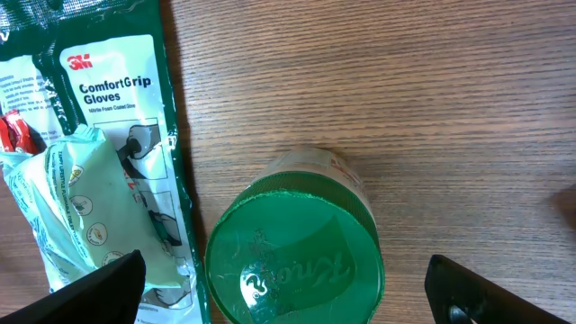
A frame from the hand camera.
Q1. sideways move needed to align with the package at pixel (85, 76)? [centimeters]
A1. Left by 12.4 cm

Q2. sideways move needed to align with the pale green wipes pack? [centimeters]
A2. Left by 11.4 cm

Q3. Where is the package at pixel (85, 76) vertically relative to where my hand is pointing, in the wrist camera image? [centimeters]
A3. Up by 4.5 cm

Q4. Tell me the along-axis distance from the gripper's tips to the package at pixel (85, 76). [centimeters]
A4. 11.1 cm

